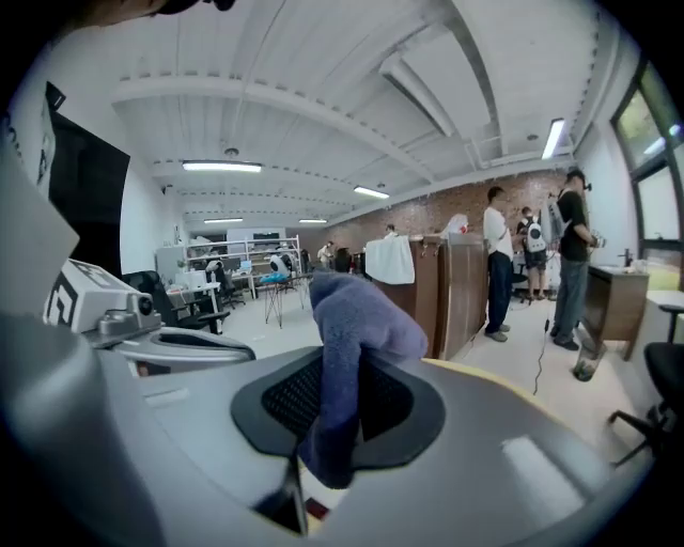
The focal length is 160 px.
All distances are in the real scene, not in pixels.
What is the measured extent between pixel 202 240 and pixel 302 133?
4.718m

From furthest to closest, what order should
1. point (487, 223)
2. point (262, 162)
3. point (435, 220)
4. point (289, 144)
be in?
point (435, 220)
point (262, 162)
point (289, 144)
point (487, 223)

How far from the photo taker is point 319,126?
1.859 meters

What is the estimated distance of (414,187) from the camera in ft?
13.156

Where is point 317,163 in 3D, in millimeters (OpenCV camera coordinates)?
(-521, -2109, 2899)

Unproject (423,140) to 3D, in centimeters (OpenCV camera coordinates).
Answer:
(138.1, -220.8, 217.1)

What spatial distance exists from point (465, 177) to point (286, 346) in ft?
15.789

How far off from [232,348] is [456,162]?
436.4cm

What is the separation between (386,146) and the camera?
2276 mm

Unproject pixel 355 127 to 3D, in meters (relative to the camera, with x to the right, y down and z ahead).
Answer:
(0.162, -1.971, 1.825)

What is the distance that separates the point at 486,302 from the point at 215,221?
6257 mm

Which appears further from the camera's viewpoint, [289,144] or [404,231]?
[404,231]

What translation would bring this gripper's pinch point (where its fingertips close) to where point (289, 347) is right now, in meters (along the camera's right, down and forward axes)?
(-0.646, 0.899, 1.645)

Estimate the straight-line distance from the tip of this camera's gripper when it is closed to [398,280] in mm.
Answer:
728

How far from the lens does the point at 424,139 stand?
213.5 centimetres

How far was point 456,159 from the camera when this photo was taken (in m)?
2.597

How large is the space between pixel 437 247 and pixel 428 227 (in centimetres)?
363.3

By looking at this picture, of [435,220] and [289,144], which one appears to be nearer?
[289,144]

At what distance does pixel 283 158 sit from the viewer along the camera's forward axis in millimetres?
2539

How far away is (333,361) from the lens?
3.15 inches

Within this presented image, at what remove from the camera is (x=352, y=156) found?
2.722m

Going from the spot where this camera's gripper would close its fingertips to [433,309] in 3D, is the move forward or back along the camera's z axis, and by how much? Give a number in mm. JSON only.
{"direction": "forward", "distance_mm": 752}

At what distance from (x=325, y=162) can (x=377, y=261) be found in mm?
2919

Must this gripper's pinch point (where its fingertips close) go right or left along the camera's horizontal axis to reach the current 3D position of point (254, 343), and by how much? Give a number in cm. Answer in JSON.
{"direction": "left", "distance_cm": 114.6}

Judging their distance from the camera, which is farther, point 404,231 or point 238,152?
point 404,231

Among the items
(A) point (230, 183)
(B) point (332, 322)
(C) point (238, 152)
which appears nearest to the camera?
(B) point (332, 322)

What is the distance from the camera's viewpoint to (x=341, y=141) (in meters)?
2.260
